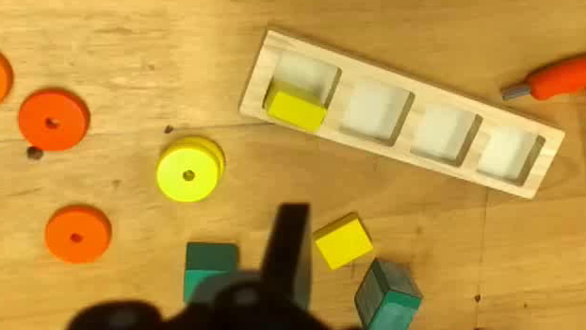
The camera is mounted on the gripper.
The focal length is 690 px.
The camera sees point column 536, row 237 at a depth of 0.51 m.
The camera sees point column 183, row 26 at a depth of 0.41 m.
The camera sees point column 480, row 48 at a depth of 0.44 m.
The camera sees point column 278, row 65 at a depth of 0.42 m.
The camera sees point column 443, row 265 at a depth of 0.50 m.
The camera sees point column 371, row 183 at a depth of 0.47 m.
